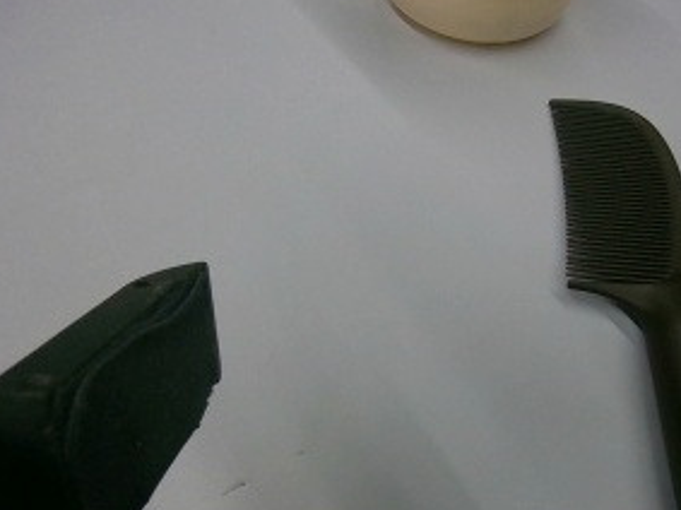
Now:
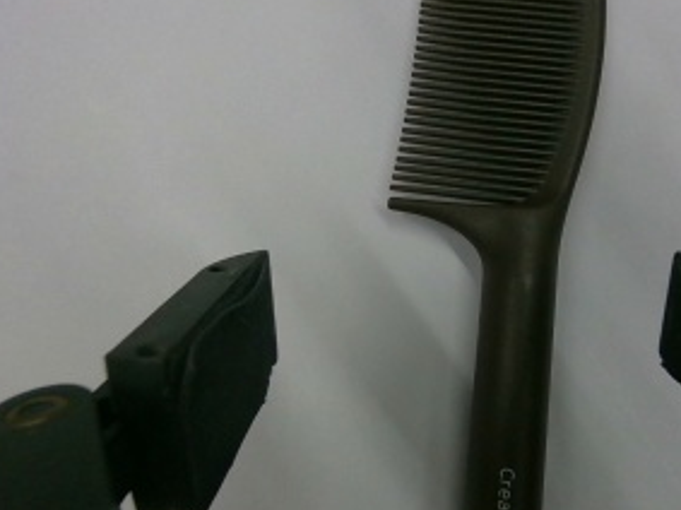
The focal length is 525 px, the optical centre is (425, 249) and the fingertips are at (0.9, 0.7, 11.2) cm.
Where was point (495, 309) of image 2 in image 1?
[662, 353]
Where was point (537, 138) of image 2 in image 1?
[658, 236]
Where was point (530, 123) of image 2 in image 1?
[651, 227]
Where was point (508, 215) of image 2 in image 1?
[654, 286]
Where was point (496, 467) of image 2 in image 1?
out of view
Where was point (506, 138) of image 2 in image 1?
[636, 239]
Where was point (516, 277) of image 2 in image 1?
[672, 328]
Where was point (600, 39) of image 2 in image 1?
[680, 183]
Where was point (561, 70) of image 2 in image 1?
[661, 192]
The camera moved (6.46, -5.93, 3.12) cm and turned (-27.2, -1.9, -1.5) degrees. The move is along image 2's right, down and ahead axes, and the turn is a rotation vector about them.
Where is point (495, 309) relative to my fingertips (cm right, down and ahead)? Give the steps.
Same point in image 1: (662, 353)
Lens distortion: small
Without the rotation = (662, 353) rotated by (27.2, 1.9, 1.5) degrees = (688, 105)
Shift in y = 105 - 309 = -204 px
Pixels from centre = 105 - 249 = -144 px
Depth = (focal length · move down - pixels from centre · move ahead) / shift = (525 · (-5.93) - (-144) · 3.12) / (-204) = (-3113.25 - (-449.28)) / (-204) = -2663.97 / (-204) = 13.1 cm
Right of the camera = (x - centre x) · depth / focal length = (495 - 425) · 13.1 / 525 = 1.7 cm
Down from the camera = (y - centre y) · depth / focal length = (309 - 249) · 13.1 / 525 = 1.5 cm
From the fingertips = (right, down, depth) - fingertips = (1.7, 1.5, 13.1) - (0.9, 0.7, 11.2) = (0.8, 0.8, 1.9) cm
Between the fingers? maybe
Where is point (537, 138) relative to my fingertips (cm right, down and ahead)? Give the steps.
Same point in image 1: (658, 236)
Lens distortion: small
Without the rotation = (658, 236) rotated by (27.2, 1.9, 1.5) degrees = (717, -32)
Shift in x = 717 - 537 = 180 px
Pixels from centre = 717 - 425 = 292 px
Depth = (focal length · move right - pixels from centre · move ahead) / shift = (525 · 6.46 - 292 · 3.12) / 180 = (3391.5 - 911.04) / 180 = 2480.46 / 180 = 13.8 cm
Right of the camera = (x - centre x) · depth / focal length = (537 - 425) · 13.8 / 525 = 2.9 cm
Down from the camera = (y - centre y) · depth / focal length = (138 - 249) · 13.8 / 525 = -2.9 cm
From the fingertips = (right, down, depth) - fingertips = (2.9, -2.9, 13.8) - (0.9, 0.7, 11.2) = (2.0, -3.6, 2.6) cm
Between the fingers? no
